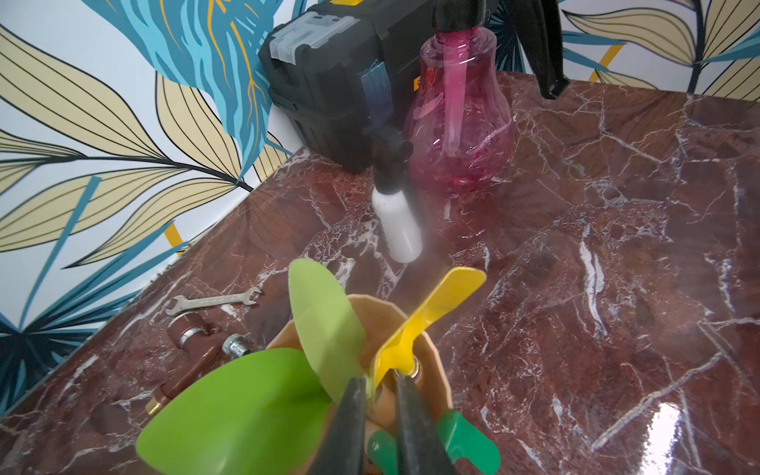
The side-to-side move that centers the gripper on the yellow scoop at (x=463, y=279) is 1.4 inches right.
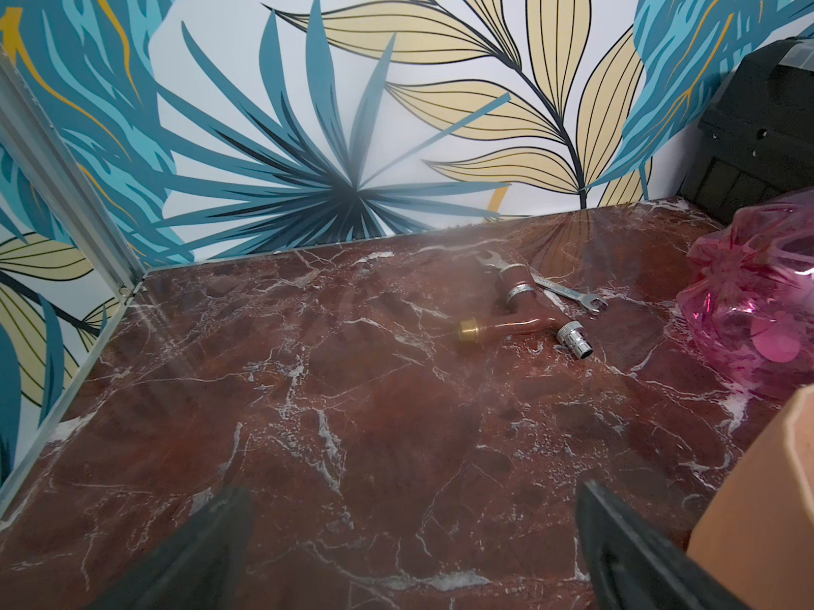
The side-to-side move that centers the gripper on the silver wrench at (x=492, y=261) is 3.8 inches right.
